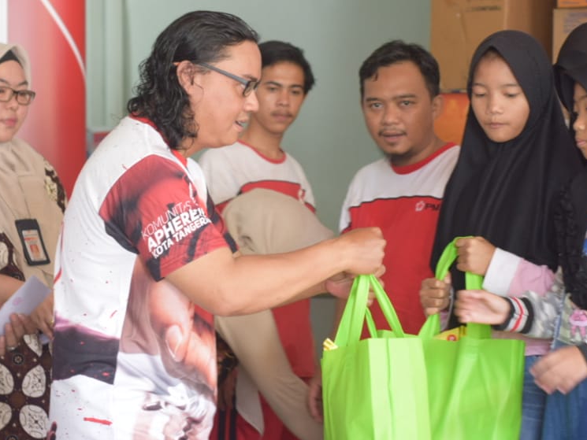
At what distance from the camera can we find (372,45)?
5913 mm

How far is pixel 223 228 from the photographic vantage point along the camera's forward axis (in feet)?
6.76

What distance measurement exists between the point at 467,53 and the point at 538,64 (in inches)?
75.7

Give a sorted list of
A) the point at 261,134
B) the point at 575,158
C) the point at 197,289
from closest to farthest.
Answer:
the point at 197,289 → the point at 575,158 → the point at 261,134

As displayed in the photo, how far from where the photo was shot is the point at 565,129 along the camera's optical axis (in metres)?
2.41

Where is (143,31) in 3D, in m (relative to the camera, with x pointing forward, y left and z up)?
(7.31, 1.04, 1.31)

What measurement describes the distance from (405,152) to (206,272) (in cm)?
141

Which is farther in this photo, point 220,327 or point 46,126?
point 46,126

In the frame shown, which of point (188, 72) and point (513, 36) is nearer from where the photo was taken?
point (188, 72)

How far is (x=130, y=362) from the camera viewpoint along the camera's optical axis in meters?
1.85

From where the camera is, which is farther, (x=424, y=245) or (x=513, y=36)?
(x=424, y=245)

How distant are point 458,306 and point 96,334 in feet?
2.52

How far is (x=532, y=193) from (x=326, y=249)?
604 millimetres

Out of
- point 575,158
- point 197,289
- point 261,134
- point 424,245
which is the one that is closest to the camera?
point 197,289

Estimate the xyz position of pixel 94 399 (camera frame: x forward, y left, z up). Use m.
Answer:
(1.84, 0.34, -0.31)

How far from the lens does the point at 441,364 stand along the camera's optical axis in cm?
219

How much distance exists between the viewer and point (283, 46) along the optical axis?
148 inches

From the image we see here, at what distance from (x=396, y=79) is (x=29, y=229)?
3.89 feet

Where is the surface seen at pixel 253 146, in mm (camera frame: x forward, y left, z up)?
(3634, 139, 257)

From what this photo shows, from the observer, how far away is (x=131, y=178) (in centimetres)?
184

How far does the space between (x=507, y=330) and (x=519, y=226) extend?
0.27 m

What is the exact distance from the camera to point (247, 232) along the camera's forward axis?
312 cm

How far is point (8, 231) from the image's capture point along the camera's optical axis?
3079 millimetres
